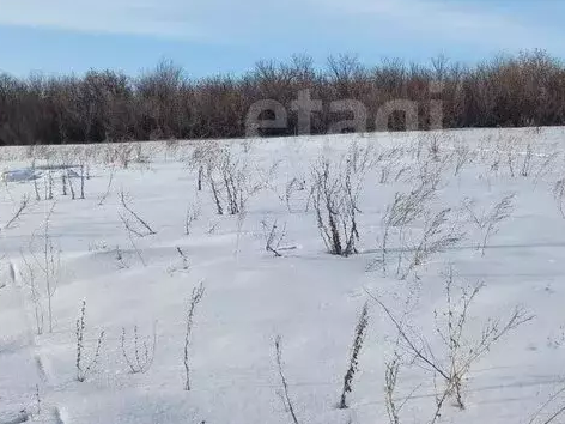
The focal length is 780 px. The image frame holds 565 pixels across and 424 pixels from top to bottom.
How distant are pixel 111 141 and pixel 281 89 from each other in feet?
19.2

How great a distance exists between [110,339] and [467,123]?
2059 cm

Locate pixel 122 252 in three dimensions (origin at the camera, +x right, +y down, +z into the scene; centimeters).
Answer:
(-113, 27, 573)

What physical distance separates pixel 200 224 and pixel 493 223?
2483 millimetres

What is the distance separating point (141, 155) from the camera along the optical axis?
13.8 metres

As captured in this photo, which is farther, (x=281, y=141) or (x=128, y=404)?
(x=281, y=141)

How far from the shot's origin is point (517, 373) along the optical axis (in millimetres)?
3197

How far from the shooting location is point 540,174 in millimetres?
9069

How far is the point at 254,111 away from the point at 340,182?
15.7m

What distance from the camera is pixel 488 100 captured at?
23.2 metres

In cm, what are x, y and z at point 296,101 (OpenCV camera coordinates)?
(45, -353, 2459)

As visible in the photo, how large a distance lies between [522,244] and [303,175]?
16.7 feet

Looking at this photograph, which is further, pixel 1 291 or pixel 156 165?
pixel 156 165

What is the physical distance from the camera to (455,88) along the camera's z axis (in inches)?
923

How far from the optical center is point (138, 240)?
629 centimetres

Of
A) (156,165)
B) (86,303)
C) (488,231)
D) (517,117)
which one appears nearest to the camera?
(86,303)

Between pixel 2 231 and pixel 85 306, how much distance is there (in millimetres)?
2827

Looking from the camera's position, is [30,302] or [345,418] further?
[30,302]

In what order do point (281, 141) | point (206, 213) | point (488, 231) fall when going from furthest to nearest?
1. point (281, 141)
2. point (206, 213)
3. point (488, 231)

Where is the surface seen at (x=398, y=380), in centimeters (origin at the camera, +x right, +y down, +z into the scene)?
(47, 67, 322)

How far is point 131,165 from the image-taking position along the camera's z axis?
1280cm

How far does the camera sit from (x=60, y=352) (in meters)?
3.88

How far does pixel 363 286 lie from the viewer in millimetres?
4486
